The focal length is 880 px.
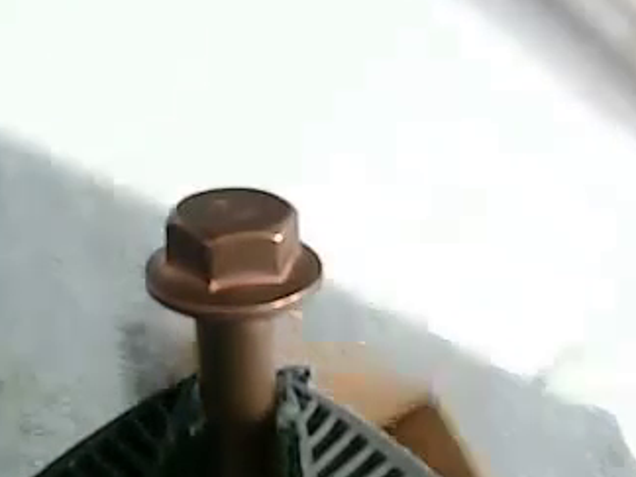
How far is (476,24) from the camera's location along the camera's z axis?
1.719 ft

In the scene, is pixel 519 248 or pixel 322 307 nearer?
pixel 322 307

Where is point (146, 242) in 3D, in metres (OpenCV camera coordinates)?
(-0.096, 0.002, 0.487)

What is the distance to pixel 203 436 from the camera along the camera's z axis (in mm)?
116

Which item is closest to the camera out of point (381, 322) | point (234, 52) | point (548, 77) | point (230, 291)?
point (230, 291)

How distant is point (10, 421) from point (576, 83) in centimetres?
41.1

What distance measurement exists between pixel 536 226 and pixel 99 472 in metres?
0.57

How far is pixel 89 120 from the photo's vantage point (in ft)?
1.58

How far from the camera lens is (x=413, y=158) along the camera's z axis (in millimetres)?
573

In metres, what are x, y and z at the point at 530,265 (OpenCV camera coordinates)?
(0.156, 0.021, 0.670)

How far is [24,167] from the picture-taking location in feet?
1.51

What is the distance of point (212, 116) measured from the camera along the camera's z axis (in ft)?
1.66

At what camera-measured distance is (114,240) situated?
1.519 feet

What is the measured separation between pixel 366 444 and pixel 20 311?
11.20 inches

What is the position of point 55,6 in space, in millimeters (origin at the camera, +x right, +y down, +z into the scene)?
(-131, -116, 440)

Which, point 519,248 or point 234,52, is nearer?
point 234,52

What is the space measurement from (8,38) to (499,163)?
32.0 cm

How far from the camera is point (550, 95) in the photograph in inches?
22.58

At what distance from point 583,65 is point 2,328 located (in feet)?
1.28

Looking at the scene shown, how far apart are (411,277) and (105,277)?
0.892 ft

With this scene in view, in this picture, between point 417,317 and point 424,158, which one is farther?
point 417,317

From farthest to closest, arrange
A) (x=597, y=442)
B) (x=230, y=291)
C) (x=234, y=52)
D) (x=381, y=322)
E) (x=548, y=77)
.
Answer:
(x=597, y=442) > (x=381, y=322) > (x=548, y=77) > (x=234, y=52) > (x=230, y=291)

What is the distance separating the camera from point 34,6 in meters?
0.44
